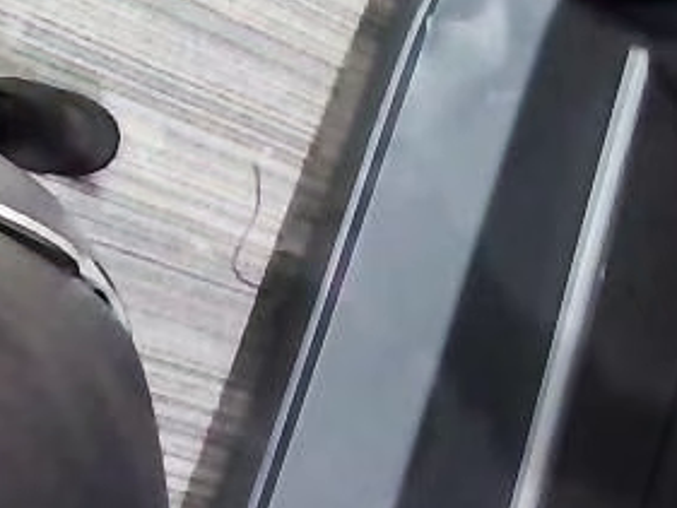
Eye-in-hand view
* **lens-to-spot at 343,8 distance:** 648 mm.
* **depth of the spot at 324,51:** 645 mm.
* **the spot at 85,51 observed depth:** 557 mm.
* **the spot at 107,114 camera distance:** 566 mm.
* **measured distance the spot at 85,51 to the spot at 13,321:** 490 mm.
